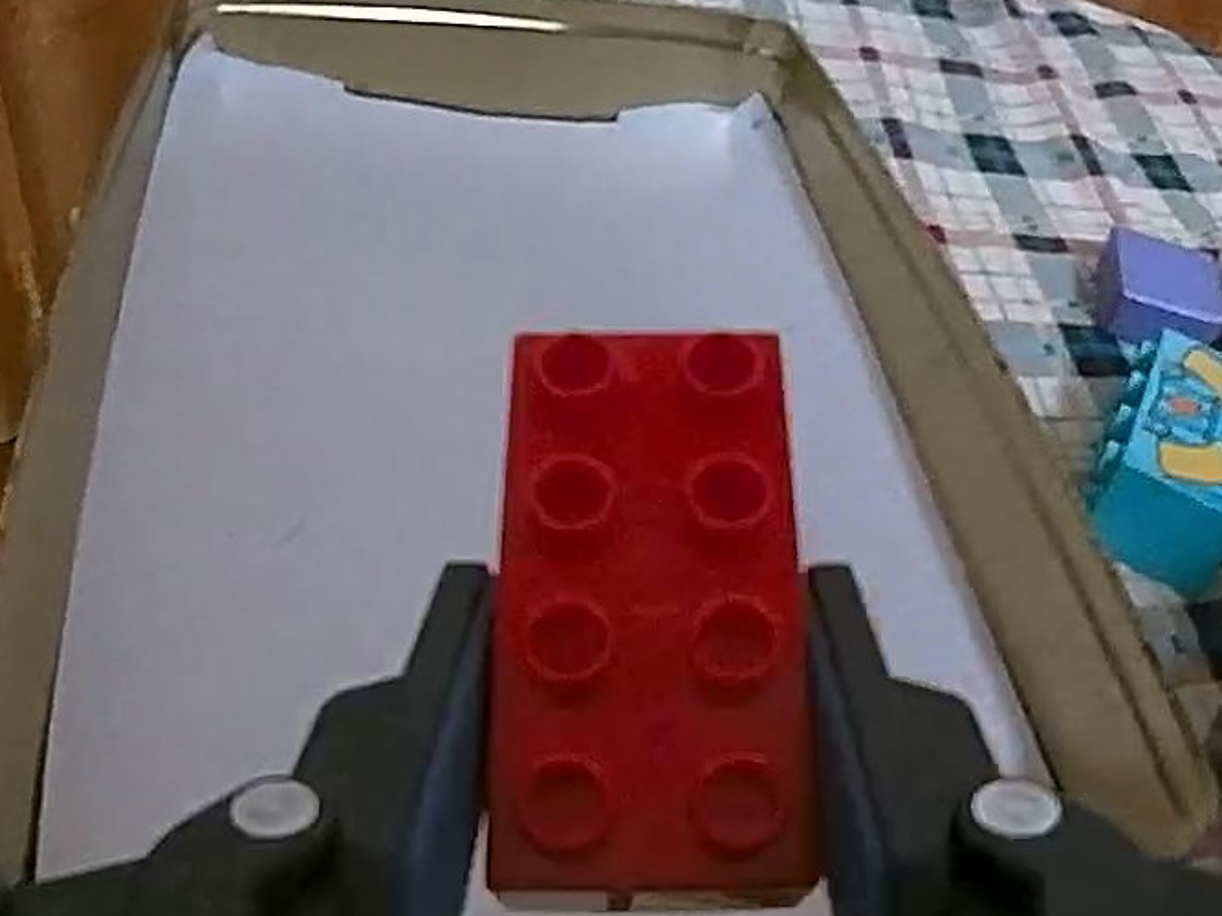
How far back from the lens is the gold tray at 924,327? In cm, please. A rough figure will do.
27cm
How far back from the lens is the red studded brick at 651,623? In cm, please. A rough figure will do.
10cm
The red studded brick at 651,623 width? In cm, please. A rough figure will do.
3cm
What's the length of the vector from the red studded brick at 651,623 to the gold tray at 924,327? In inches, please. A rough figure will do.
7in
